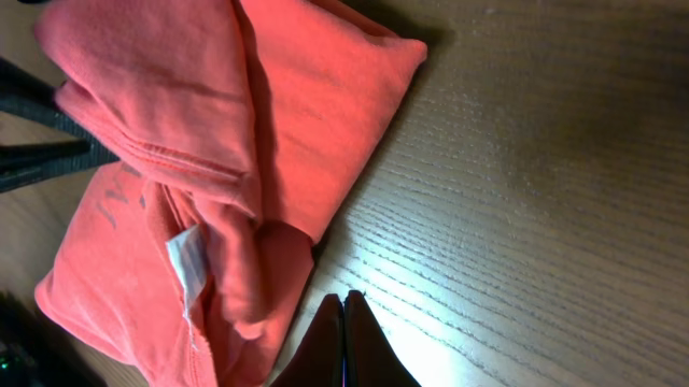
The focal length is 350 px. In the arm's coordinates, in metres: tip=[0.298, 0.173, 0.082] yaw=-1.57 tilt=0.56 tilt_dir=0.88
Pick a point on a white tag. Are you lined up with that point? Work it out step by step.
White tag: at (185, 248)
Where the gripper would land: (422, 246)
Offset right in the image ~ -0.100 m
Offset up in the image ~ 0.001 m
Image right, in the arm's axes = (cos(yaw), sin(yaw)) = (cos(-1.57), sin(-1.57)) = (0.001, -1.000)
Image up, in the arm's axes = (-sin(yaw), cos(yaw)) = (1.000, 0.001)
Move = offset right * image right + offset up * image up = -0.100 * (0.001, -1.000) + 0.001 * (1.000, 0.001) = (0.001, 0.100) m
Goal = tip + move = (0.298, 0.173) + (0.001, 0.100) = (0.299, 0.273) m
Length of the move = sqrt(0.001**2 + 0.100**2) = 0.100 m
Lined up (within 0.02 m)? 0.100 >= 0.02, so no
